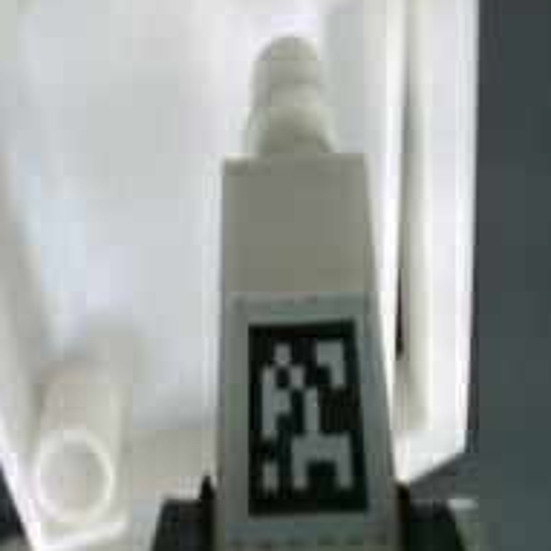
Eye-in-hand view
From where this photo was taken, how far away is the point at x=47, y=359? (in centimetres) Return JSON. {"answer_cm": 20.1}
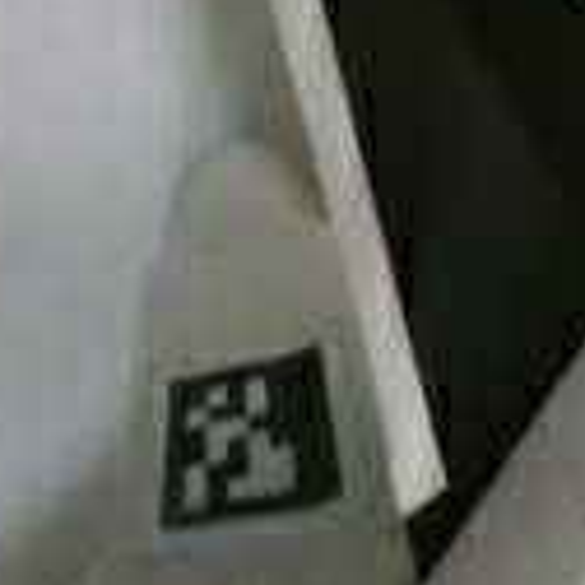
From where this photo was taken, how far away is the point at x=294, y=401? (in centimetres) Return JSON. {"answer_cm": 9.4}
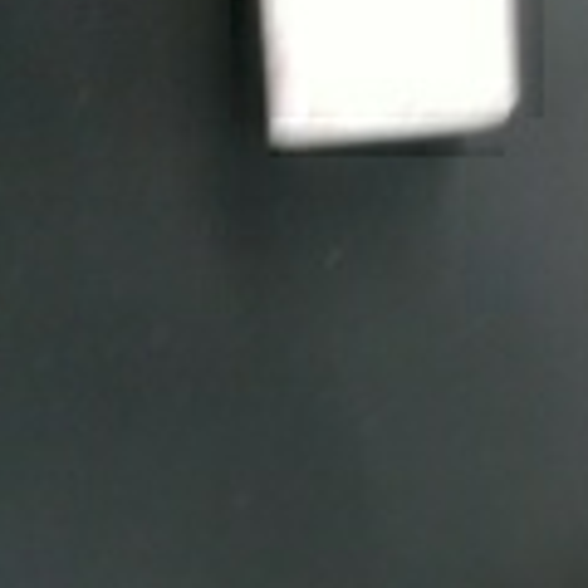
From where this photo was taken, how far away is the point at x=443, y=22? (in centimetres) Return JSON. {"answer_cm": 9.8}
